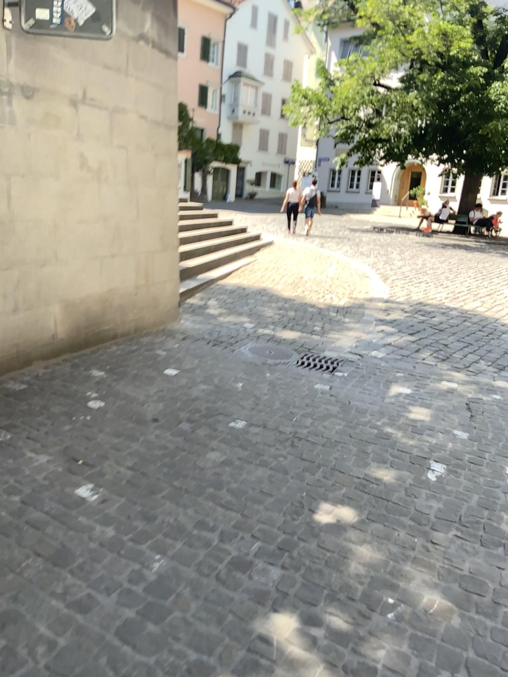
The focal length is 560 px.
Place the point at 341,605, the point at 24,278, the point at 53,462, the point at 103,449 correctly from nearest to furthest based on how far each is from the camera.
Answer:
1. the point at 341,605
2. the point at 53,462
3. the point at 103,449
4. the point at 24,278

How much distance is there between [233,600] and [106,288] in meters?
3.22

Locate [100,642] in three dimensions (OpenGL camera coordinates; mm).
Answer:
(-470, -931, -1710)

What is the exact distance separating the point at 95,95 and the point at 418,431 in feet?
11.1

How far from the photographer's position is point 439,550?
2.37 metres

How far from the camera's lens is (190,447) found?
303cm

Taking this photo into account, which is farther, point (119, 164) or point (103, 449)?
point (119, 164)

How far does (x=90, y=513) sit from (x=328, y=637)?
1.09m

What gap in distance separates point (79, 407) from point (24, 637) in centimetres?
178

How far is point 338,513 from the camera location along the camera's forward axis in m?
2.56

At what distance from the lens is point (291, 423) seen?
3.52m

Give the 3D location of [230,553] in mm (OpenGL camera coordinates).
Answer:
(-98, -849, -2207)

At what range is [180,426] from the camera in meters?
3.28

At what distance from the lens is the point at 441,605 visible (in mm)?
2043

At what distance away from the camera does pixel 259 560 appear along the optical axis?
218 centimetres

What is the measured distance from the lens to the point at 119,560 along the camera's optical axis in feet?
6.85

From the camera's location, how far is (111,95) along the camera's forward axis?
446 cm

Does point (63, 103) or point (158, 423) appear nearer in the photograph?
point (158, 423)

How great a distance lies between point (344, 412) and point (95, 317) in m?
2.16

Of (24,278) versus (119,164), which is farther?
(119,164)

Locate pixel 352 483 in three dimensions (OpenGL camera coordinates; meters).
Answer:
(0.49, -0.74, -2.83)

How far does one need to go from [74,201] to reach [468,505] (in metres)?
3.34

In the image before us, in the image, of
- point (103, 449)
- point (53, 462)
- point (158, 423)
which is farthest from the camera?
point (158, 423)
